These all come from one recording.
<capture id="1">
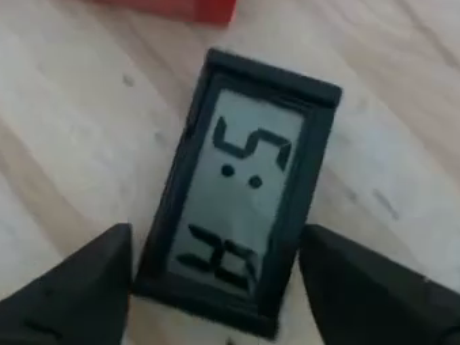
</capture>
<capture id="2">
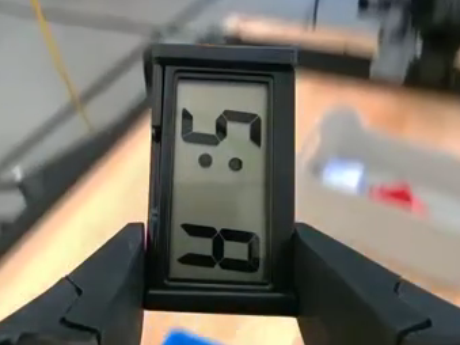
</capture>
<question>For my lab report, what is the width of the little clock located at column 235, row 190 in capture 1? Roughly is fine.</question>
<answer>3 cm</answer>
